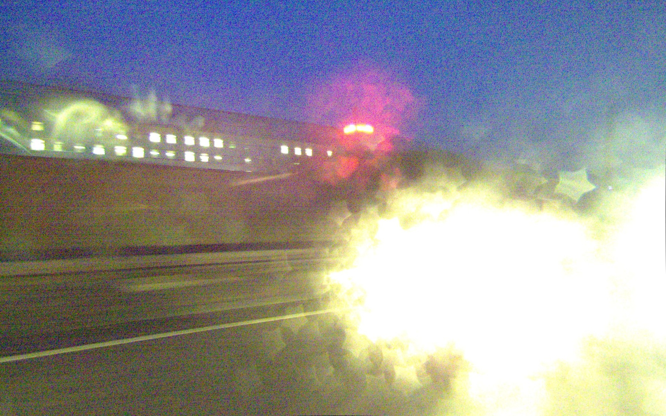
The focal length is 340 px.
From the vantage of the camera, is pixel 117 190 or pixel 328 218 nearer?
pixel 117 190

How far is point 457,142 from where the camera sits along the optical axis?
30.4 ft

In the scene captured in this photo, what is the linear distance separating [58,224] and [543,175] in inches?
540

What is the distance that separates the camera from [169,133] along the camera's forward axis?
78347 millimetres

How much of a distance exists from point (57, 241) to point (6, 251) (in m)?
0.60

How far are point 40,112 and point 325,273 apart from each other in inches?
3215

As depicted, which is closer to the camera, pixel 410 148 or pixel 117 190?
pixel 117 190

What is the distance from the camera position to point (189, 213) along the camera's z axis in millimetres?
6254

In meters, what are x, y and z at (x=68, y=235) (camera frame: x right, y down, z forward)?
(-4.20, 0.39, 5.37)

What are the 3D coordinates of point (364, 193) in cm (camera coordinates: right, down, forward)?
(68, -39, 813)

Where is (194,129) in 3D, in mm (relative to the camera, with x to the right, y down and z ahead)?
(-31964, -17641, 77611)

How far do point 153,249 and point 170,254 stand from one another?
0.29 m

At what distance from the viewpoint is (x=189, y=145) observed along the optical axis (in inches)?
3043

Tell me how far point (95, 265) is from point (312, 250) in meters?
3.36

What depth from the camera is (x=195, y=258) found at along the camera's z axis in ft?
17.4

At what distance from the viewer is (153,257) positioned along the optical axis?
5008 mm

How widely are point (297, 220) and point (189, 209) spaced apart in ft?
7.05

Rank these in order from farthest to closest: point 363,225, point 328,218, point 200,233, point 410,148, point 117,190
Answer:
point 410,148, point 363,225, point 328,218, point 200,233, point 117,190

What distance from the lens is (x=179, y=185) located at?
6161mm

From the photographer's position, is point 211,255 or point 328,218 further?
point 328,218

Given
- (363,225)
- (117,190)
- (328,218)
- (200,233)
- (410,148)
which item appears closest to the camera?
(117,190)

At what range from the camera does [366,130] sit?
26.9 feet

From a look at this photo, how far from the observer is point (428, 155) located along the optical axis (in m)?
9.05
